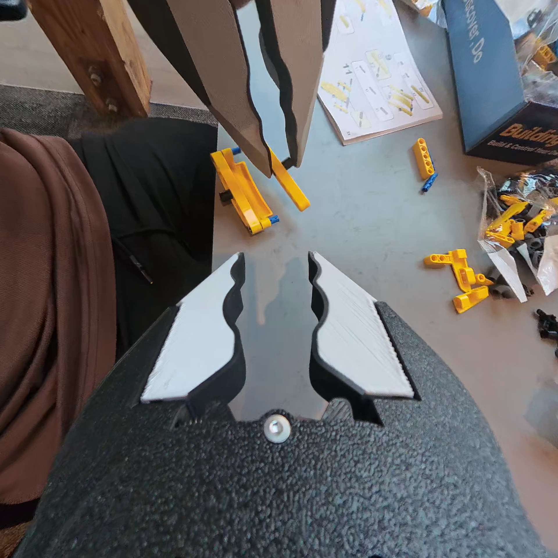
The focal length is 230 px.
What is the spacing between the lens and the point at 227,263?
122 mm

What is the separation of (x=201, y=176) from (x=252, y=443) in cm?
32.8

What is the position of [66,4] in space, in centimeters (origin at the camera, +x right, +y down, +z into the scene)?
(-54.6, -70.6, 60.2)

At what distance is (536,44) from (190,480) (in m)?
0.35

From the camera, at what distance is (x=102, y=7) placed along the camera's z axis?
0.62 m

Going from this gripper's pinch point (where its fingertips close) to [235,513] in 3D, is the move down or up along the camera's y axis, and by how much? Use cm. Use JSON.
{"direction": "down", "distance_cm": 5.4}

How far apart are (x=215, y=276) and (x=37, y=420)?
0.20 metres

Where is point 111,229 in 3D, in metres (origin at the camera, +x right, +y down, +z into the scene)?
(-0.174, -0.051, 0.243)

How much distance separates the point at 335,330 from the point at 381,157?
21.2 cm

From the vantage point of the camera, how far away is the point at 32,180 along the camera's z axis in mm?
203

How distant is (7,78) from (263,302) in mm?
1439

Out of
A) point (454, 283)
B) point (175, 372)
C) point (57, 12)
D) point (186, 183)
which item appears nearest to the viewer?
point (175, 372)

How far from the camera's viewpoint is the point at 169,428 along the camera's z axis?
5.5 centimetres

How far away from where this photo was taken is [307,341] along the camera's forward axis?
17.6cm

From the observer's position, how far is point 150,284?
24.4 centimetres

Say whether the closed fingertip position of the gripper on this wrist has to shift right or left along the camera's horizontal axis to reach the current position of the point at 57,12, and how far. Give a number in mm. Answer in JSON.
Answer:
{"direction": "left", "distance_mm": 582}

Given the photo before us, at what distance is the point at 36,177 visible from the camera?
208 mm

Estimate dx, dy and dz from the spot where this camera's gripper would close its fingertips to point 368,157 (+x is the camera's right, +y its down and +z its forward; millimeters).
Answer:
(85, -101, 69)

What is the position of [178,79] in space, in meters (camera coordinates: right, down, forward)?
(-0.426, -0.850, 0.996)

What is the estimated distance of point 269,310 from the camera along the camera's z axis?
176mm

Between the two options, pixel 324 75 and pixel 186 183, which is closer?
pixel 324 75

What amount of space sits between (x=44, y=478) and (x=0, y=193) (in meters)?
0.23

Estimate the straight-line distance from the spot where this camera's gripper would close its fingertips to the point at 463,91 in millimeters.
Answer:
286

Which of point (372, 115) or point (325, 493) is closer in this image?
point (325, 493)

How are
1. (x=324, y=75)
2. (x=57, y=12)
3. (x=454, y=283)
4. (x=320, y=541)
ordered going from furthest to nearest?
(x=57, y=12), (x=324, y=75), (x=454, y=283), (x=320, y=541)

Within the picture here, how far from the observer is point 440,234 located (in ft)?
0.71

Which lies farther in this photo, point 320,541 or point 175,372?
point 175,372
